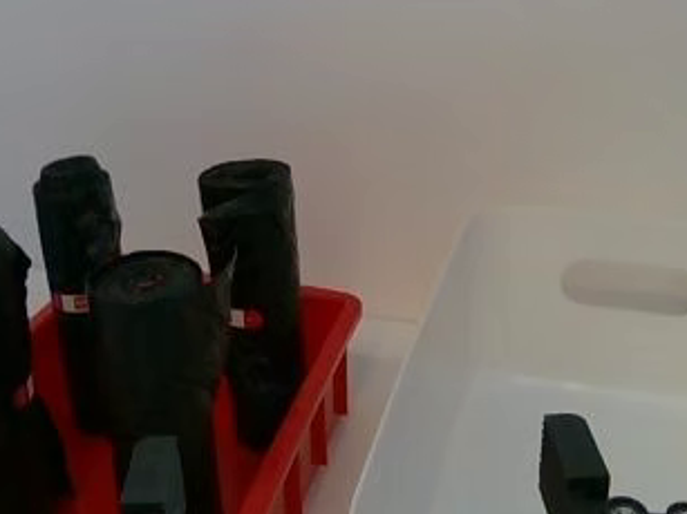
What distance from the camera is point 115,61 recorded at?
60.4cm

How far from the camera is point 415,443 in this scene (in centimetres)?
41.0

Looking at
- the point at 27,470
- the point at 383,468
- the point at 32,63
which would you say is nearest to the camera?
the point at 383,468

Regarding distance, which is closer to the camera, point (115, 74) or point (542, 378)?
point (542, 378)

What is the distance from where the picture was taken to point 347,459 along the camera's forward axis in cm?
50.5

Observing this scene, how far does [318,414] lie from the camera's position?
473 millimetres

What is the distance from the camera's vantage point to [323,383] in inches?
17.74

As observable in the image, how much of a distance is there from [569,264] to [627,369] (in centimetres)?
7.4

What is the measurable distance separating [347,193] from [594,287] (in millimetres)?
175

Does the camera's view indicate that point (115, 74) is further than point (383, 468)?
Yes

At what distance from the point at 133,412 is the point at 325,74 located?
0.954ft

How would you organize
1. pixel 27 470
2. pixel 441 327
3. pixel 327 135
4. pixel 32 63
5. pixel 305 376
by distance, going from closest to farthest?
pixel 27 470
pixel 441 327
pixel 305 376
pixel 327 135
pixel 32 63

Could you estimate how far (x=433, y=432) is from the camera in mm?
458

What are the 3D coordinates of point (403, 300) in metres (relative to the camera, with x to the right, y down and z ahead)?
(0.043, 0.030, 0.627)

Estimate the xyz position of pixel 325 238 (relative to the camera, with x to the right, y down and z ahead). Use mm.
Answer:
(-12, -14, 622)

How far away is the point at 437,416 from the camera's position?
0.471 meters

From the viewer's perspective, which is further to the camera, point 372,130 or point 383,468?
point 372,130

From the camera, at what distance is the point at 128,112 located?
24.38 inches

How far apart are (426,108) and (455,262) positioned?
5.15 inches

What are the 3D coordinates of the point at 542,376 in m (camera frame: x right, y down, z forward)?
(0.123, 0.073, 0.553)

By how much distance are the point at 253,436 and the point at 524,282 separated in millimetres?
182

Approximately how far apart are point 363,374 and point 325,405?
10.4 cm

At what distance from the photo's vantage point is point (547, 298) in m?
0.532
